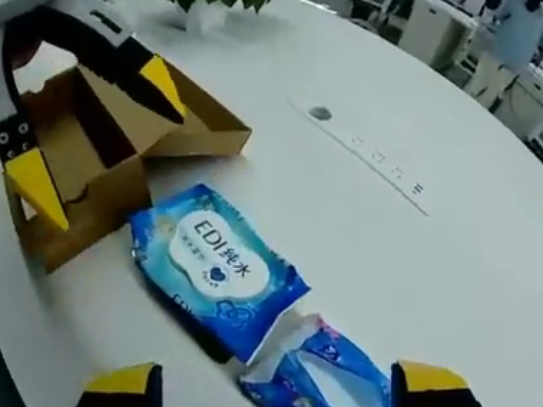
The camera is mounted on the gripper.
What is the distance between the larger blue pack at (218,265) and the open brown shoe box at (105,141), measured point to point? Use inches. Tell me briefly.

10.1 inches or so.

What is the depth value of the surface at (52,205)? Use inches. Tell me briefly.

5.0 inches from the camera.

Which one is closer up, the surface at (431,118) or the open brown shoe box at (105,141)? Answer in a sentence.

The closer one is the open brown shoe box at (105,141).

